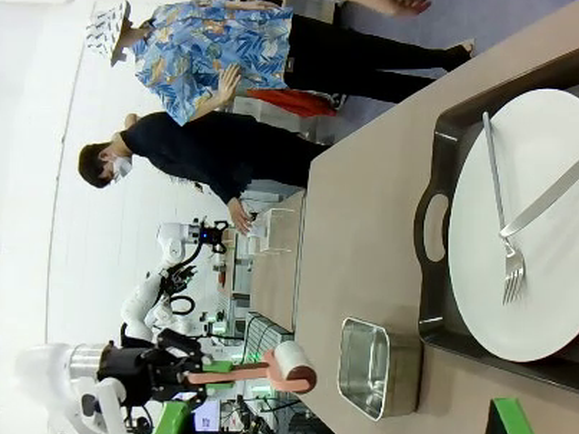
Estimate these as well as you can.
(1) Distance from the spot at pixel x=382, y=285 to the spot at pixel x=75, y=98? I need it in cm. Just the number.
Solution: 459.2
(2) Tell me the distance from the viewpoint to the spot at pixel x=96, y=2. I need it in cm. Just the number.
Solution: 468.4
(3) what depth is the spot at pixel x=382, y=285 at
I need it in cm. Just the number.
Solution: 82.0
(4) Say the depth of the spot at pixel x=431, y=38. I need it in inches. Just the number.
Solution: 103.9
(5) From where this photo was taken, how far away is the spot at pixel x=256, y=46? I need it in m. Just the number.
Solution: 2.017
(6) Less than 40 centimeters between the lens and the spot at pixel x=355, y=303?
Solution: No.
